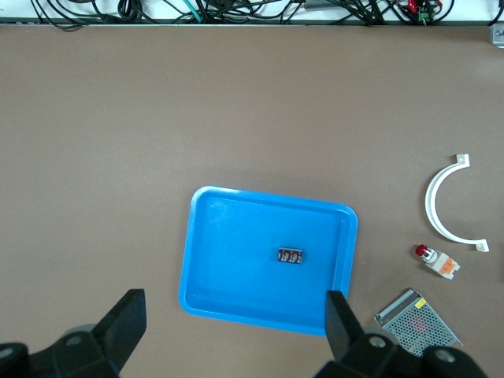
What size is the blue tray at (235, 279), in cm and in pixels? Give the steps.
Actual size ≈ 33.2 cm
Edge pixels: (185, 249), (349, 272)
Size in pixels = √((349 − 185)² + (272 − 249)²) = 166 px
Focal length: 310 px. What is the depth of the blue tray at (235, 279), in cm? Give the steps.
Distance = focal length × actual size ÷ size in pixels = 310 × 33.2 ÷ 166 = 62.0 cm
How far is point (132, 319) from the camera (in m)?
0.136
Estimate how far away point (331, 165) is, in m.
0.632
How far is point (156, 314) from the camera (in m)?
0.645
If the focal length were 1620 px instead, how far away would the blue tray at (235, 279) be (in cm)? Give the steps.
Distance = focal length × actual size ÷ size in pixels = 1620 × 33.2 ÷ 166 = 324.0 cm
